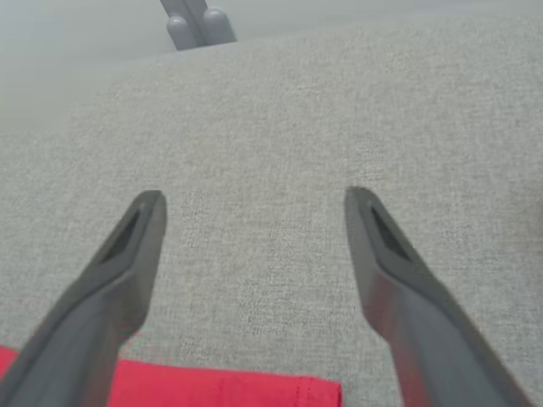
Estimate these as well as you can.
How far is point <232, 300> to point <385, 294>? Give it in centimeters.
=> 17.9
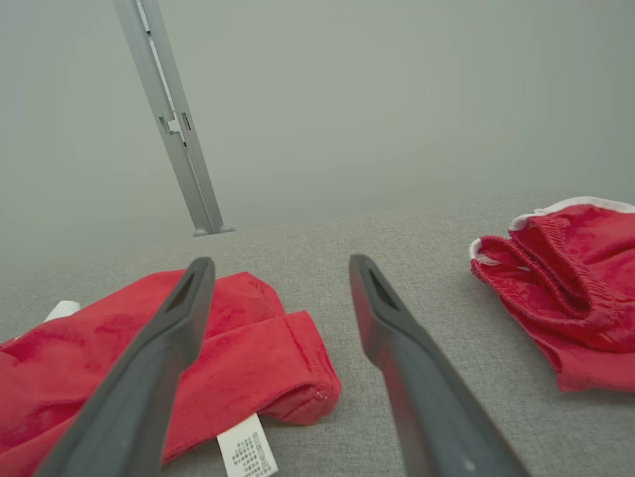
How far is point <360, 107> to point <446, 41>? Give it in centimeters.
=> 18.1
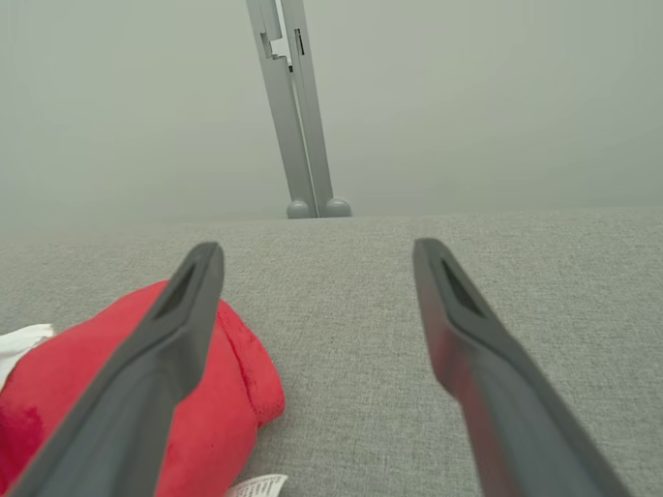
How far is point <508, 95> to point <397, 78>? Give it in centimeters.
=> 14.7
